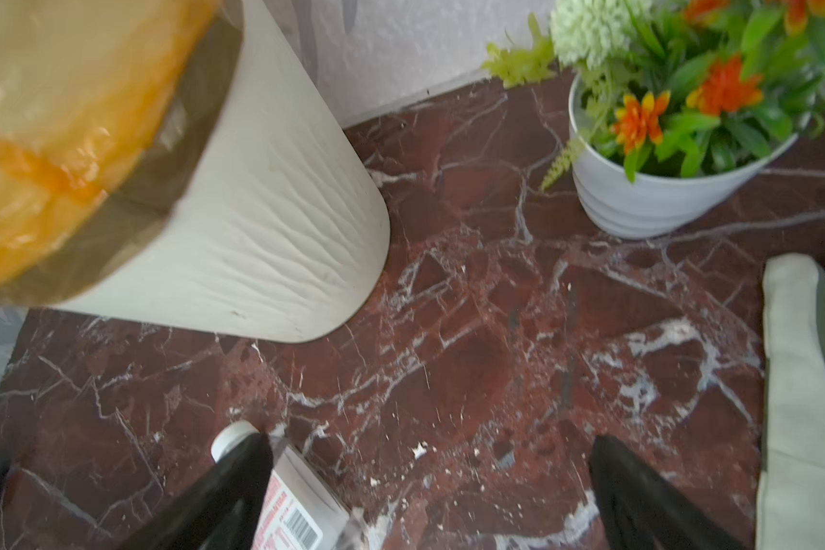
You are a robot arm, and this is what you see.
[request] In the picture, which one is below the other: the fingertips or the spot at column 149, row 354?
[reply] the fingertips
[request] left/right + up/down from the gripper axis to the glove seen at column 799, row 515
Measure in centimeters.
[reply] 23.8 cm to the right; 13.7 cm down
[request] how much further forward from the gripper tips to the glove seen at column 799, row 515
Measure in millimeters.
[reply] about 52 mm
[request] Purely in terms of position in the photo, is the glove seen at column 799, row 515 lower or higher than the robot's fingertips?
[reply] lower
